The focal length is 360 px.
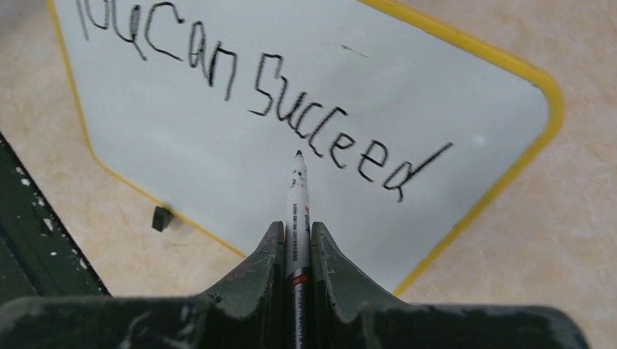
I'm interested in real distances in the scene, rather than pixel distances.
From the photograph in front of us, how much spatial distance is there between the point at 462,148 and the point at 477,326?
0.603 feet

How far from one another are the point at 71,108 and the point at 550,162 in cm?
55.7

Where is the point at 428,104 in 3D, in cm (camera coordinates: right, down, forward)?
(6.5, -3.8, 19.4)

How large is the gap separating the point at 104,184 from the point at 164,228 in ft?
0.31

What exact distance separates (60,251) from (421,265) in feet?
1.34

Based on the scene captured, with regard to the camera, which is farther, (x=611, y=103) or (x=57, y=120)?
(x=57, y=120)

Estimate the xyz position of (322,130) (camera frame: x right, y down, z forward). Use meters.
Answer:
(0.009, -0.028, 0.233)

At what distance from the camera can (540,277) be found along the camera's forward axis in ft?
1.20

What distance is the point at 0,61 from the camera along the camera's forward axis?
451 mm

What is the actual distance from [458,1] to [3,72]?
561 mm

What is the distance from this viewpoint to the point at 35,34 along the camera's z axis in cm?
45.0

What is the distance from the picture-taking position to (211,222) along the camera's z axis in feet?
1.18

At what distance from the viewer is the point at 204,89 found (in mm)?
260

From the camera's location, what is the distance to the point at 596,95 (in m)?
0.38

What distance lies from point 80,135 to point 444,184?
0.42 m

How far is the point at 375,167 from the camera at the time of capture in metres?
0.23

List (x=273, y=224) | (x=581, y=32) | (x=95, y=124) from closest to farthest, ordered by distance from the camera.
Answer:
(x=273, y=224)
(x=95, y=124)
(x=581, y=32)

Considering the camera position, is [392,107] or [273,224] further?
[392,107]

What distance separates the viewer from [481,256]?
37.2 cm

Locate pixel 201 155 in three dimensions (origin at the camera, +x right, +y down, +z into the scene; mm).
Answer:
(-91, -16, 305)

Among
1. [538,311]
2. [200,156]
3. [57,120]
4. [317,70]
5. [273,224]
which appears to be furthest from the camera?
[57,120]

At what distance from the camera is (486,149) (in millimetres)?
193
